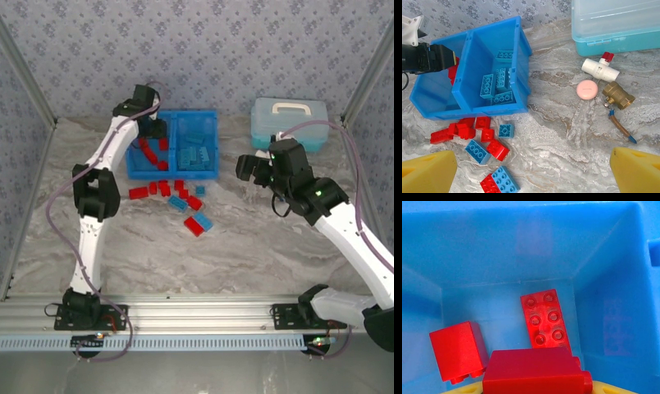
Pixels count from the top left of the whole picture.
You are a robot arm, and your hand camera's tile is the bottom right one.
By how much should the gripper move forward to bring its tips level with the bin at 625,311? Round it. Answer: 0.03 m
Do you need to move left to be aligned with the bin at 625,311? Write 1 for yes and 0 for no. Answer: 0
